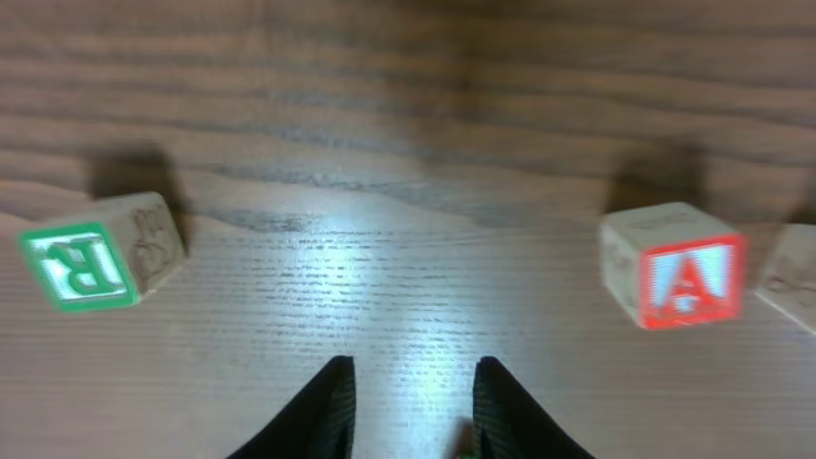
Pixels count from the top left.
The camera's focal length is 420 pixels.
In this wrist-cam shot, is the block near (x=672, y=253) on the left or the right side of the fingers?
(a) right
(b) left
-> a
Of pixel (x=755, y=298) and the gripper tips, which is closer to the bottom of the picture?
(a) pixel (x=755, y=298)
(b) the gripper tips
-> b
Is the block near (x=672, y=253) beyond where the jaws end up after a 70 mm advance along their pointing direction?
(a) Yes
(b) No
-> b
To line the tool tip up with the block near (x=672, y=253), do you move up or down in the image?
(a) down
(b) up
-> b
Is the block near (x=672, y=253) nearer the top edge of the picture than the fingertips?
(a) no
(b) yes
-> b
